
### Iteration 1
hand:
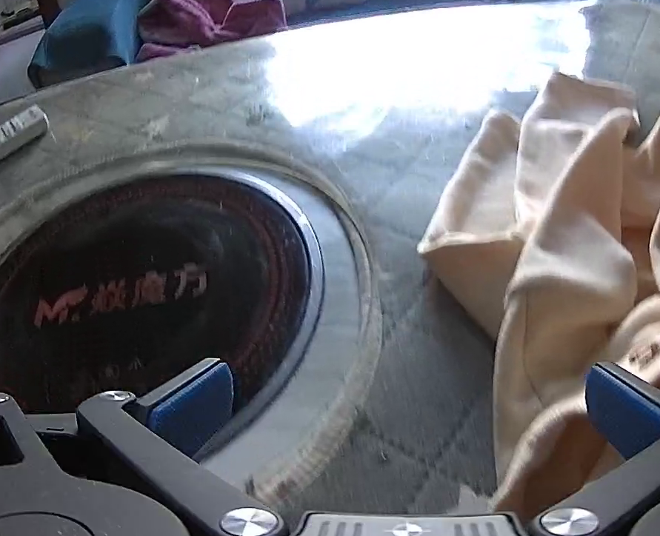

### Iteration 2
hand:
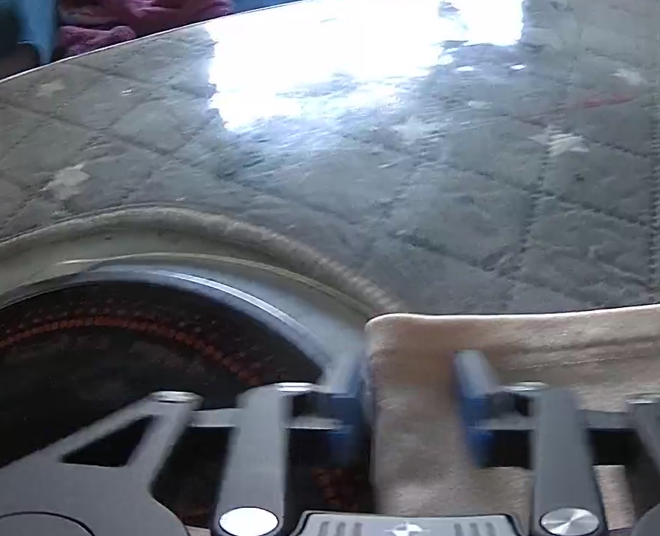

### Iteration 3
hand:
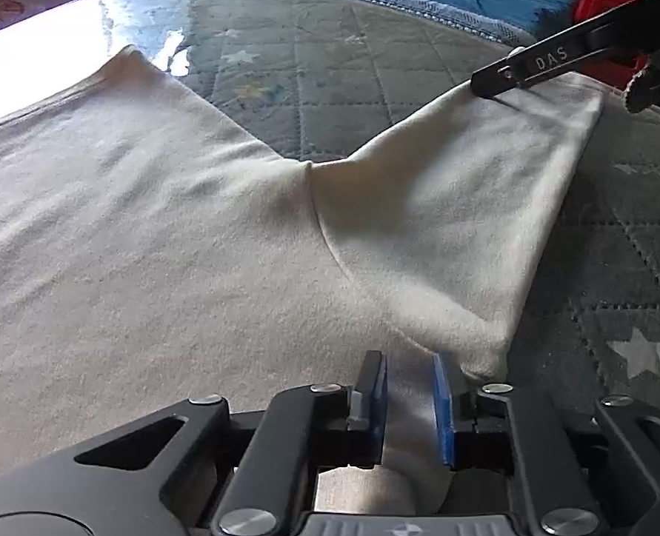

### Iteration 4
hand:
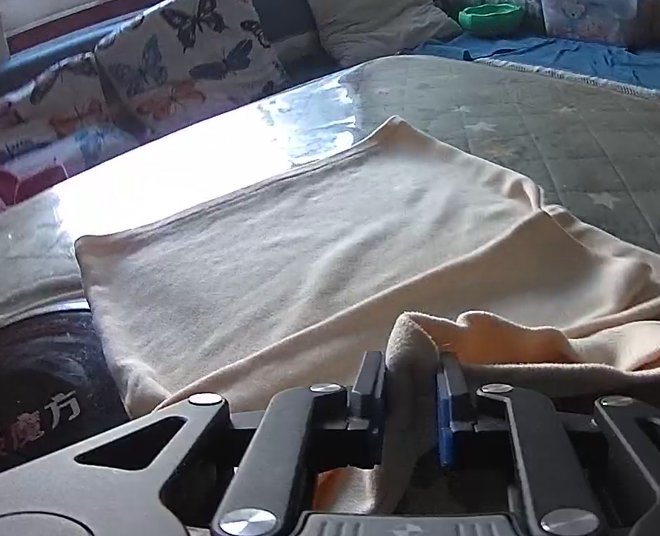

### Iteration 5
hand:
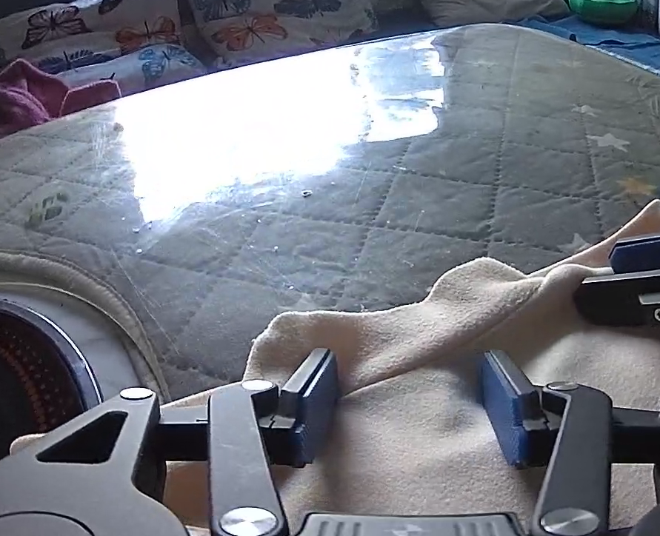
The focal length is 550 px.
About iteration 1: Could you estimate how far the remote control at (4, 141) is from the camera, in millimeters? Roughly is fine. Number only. 427
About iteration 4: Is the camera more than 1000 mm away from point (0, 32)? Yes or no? yes
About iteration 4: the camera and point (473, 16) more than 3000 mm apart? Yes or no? no
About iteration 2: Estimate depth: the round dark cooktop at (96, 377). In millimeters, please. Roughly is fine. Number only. 186
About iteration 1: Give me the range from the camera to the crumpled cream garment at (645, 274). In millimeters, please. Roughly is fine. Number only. 220
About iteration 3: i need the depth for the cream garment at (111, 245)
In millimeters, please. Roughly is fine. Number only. 221
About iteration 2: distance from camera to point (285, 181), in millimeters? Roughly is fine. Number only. 243
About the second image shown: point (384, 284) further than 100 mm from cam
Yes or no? yes
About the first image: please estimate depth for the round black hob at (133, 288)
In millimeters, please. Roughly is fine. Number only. 303
